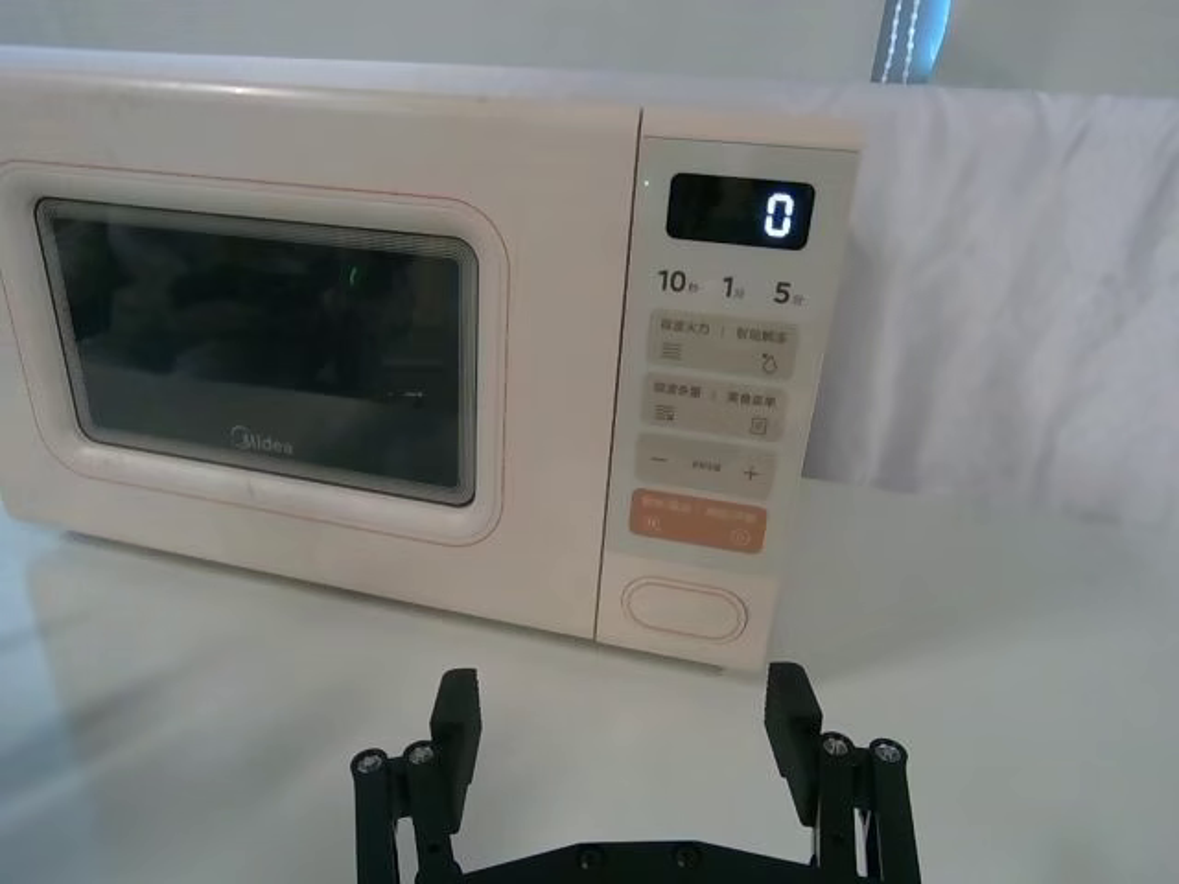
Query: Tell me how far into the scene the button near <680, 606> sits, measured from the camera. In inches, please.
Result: 13.2 in
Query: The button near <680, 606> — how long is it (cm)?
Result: 5.8 cm
